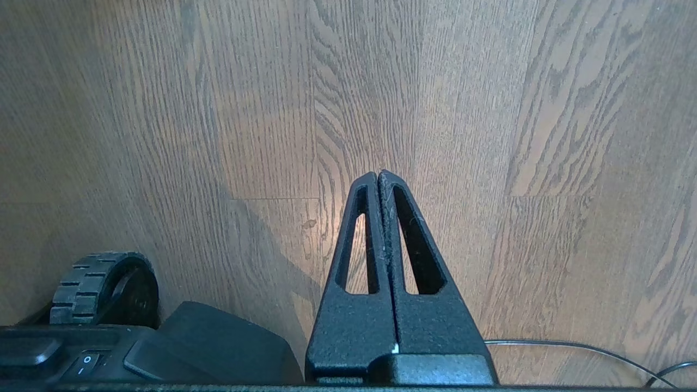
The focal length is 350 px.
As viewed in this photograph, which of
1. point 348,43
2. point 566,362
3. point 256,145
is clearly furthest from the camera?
point 566,362

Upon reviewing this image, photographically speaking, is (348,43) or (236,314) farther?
(236,314)

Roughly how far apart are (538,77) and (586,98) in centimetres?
6.7

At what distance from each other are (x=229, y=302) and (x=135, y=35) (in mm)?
386

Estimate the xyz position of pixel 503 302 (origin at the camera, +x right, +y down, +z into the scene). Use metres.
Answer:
(0.237, 0.159, 0.536)

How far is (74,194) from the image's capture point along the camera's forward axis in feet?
1.57

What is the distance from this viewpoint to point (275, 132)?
17.26 inches

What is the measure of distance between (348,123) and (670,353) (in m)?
0.67

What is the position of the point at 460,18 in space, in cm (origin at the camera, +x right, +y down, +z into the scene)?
(12.2, -19.7, 38.0)

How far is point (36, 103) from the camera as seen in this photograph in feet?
1.40

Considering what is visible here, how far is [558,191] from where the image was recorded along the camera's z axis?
0.46 metres

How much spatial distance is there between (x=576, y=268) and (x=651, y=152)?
7.22 inches

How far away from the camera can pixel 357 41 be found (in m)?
0.39

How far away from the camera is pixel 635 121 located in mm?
428

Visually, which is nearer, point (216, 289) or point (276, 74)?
point (276, 74)

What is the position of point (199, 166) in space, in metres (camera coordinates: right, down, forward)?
(-0.196, -0.043, 0.459)

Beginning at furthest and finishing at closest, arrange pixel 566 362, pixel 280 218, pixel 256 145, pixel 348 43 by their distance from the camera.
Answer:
pixel 566 362
pixel 280 218
pixel 256 145
pixel 348 43

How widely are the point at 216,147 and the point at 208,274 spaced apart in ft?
0.66

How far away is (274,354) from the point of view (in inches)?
19.42

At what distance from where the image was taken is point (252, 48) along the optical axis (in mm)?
398

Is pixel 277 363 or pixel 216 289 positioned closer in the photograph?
pixel 277 363

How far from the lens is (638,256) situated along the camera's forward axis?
0.51 m

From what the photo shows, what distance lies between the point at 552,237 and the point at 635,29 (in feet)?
0.87
